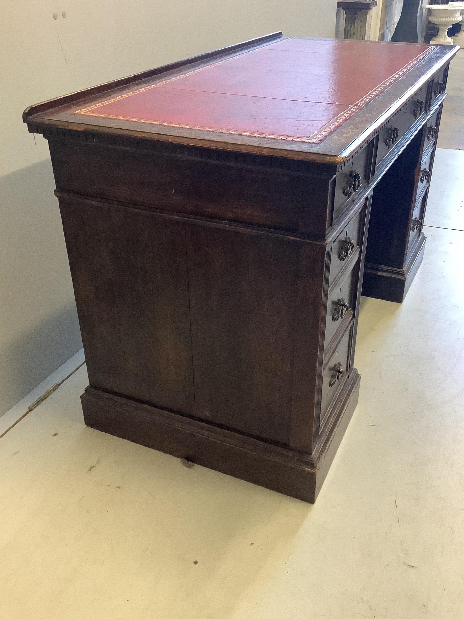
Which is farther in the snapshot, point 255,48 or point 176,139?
point 255,48

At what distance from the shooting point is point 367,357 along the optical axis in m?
2.23

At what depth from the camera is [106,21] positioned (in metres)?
1.96

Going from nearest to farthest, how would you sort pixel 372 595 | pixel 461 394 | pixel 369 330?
pixel 372 595, pixel 461 394, pixel 369 330

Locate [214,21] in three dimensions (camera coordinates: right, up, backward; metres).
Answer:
(-0.08, 1.37, -2.67)

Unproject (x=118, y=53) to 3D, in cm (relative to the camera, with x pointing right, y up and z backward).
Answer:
(-41, 94, -205)

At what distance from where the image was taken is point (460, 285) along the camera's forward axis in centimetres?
268

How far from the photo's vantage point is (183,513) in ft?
5.24

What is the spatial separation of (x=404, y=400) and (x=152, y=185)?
1201mm

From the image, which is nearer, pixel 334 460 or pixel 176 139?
pixel 176 139

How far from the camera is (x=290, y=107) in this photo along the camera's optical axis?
1479 mm

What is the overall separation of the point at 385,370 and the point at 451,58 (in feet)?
3.93

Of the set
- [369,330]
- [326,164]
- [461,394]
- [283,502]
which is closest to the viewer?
[326,164]

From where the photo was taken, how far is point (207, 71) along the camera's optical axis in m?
1.94

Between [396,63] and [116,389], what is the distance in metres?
1.50

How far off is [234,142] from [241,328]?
0.50m

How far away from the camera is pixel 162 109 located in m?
1.48

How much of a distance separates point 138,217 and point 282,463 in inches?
31.0

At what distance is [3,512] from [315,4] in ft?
12.7

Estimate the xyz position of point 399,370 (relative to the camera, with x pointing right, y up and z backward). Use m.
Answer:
(0.64, -0.23, -2.16)

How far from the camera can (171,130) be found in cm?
129

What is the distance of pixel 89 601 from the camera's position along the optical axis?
1371 mm

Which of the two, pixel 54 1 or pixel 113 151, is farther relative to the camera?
pixel 54 1
